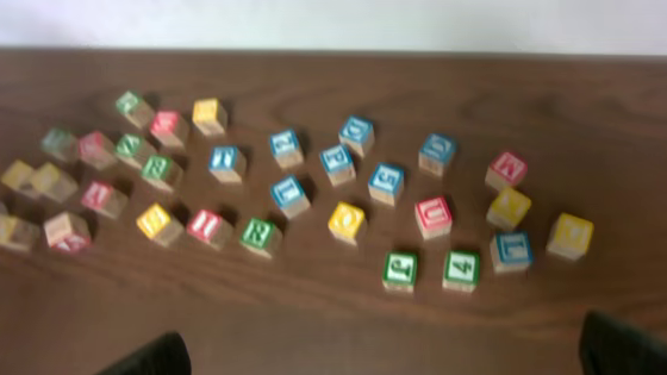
(1) To reach the blue-lettered cube at (357, 132), does the green-marked cube at (463, 262) need to go left or right, judging by the image?
Solution: left
(2) Which direction, right or left, gets the yellow-faced cube at (347, 224) over to the green-marked cube at (463, 262)?
Solution: right
(3) Is the green-marked cube at (463, 262) narrow enough to fit between the fingers when they open to 60 mm? Reply YES or NO.
Solution: YES
(4) Down or up in the picture: which way must the green-marked cube at (463, 262) go to end up at the blue-lettered cube at (357, 132)?
Solution: up
(5) Looking at the gripper camera image, is the yellow-faced cube at (347, 224) wider than 84 mm? Reply YES or NO.
Solution: NO
(6) On the screen, to get to the yellow-faced cube at (347, 224), which vertical direction does the blue-lettered cube at (357, 132) need to take?
Solution: down
